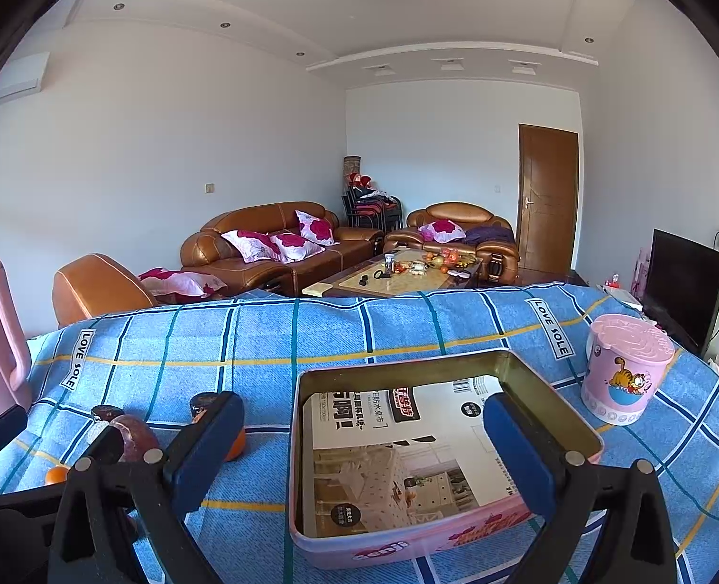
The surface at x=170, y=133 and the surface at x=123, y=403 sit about 2.58 m from each other.
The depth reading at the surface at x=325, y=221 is 3.24 m.
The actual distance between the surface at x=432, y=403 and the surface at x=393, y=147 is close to 4.38 m.
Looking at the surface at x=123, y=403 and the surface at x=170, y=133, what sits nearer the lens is the surface at x=123, y=403.
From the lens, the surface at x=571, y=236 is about 3.29 m away.
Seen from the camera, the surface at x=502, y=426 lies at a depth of 0.08 m.
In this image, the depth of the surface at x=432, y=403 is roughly 0.25 m.
